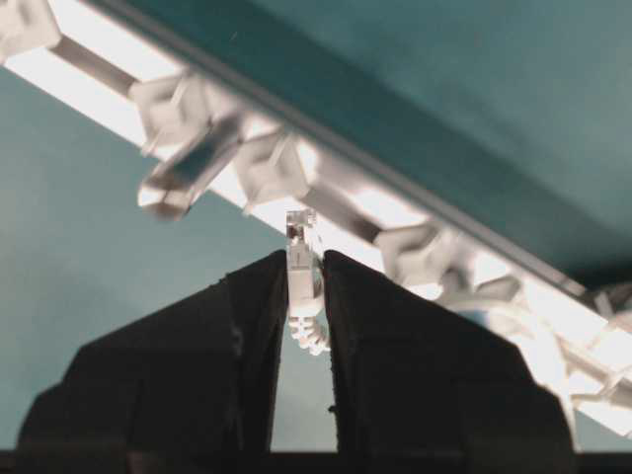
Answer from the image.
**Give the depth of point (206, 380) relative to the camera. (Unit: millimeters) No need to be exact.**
77

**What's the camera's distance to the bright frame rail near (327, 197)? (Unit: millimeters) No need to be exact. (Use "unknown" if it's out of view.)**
195

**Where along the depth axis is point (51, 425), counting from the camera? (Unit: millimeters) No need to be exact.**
70

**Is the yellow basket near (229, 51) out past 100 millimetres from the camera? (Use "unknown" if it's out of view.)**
unknown

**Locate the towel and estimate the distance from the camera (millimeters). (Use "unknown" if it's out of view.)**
unknown

